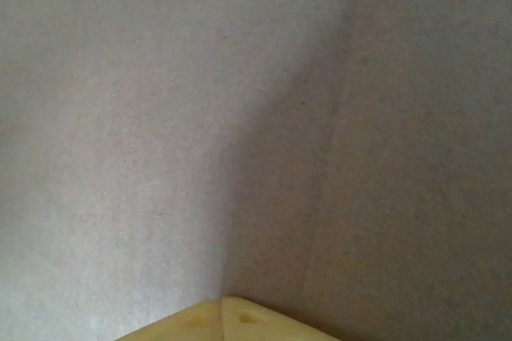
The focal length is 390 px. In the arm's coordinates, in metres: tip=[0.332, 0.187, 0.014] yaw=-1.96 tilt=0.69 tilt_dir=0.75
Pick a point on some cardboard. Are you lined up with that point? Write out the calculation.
Cardboard: pixel (147, 113)
Spot straight below the gripper: (231, 314)
Offset right in the image ≈ -0.024 m
Offset up in the image ≈ 0.048 m
Image right, in the arm's axes = (cos(yaw), sin(yaw)) = (cos(-1.96), sin(-1.96)) = (-0.379, -0.925)
Image up, in the arm's axes = (-sin(yaw), cos(yaw)) = (0.925, -0.379)
Move = offset right × image right + offset up × image up = -0.024 × (-0.379, -0.925) + 0.048 × (0.925, -0.379) = (0.053, 0.004) m
Target = tip + move = (0.332, 0.187) + (0.053, 0.004) = (0.385, 0.191) m
Distance to move = √(0.053² + 0.004²) = 0.053 m
Lined up (within 0.02 m)? 0.053 ≥ 0.02, so no
